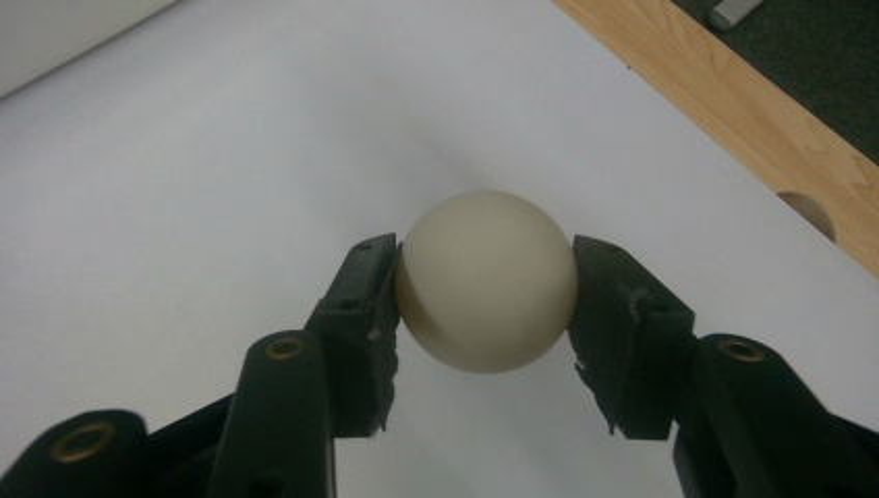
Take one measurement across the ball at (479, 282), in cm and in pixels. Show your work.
Actual size ≈ 3.8 cm
Edge pixels: (397, 282), (577, 282)
Size in pixels = 577 - 397 = 180 px
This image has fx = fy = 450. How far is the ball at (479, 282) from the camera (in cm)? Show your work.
Distance from the camera = focal length * actual size / size in pixels = 450 * 3.8 / 180 = 9.5 cm
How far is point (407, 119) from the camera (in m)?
0.265
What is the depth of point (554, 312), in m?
0.092
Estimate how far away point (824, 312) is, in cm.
25.6
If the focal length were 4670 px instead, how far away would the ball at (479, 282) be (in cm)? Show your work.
Distance from the camera = focal length * actual size / size in pixels = 4670 * 3.8 / 180 = 98.6 cm
